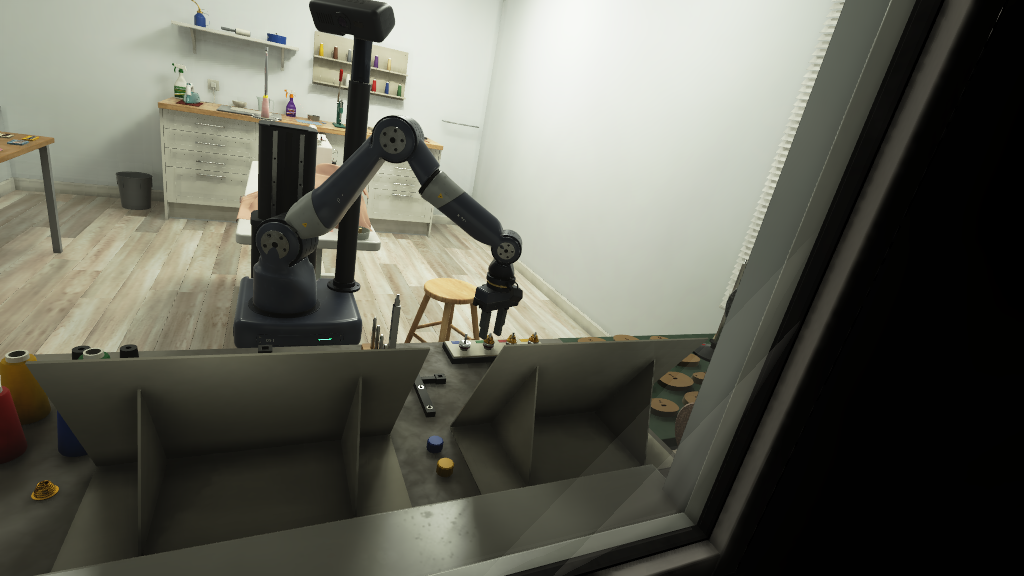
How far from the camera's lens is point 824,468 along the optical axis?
673 mm

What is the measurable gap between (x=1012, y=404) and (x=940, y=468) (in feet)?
0.603

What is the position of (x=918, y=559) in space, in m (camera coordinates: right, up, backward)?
(0.852, -0.569, -1.027)

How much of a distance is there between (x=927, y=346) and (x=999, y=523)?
954 millimetres

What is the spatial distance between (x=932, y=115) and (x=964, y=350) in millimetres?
431

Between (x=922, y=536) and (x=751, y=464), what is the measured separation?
0.687m

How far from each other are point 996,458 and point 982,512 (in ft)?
0.696

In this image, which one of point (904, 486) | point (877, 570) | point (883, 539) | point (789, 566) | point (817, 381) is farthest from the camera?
point (877, 570)

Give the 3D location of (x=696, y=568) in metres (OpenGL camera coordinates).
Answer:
(0.239, -0.364, -0.636)

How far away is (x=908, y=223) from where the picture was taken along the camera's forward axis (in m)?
0.521

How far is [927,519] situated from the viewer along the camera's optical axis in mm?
946

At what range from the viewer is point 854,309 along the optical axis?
0.545m

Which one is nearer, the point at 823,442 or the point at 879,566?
the point at 823,442

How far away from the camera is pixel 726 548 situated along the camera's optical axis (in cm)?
64.9

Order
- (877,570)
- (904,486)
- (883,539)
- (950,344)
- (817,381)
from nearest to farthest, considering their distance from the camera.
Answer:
(817,381) < (950,344) < (904,486) < (883,539) < (877,570)

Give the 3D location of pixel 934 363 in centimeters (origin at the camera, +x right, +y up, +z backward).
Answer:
(58.8, -10.5, -68.3)

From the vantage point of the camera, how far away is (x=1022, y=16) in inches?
18.18

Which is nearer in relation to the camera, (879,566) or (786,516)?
(786,516)

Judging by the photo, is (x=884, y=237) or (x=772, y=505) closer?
(x=884, y=237)

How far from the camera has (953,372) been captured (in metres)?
0.721

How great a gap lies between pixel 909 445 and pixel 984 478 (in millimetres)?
429

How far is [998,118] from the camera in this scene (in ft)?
1.679

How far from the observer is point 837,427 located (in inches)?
25.21
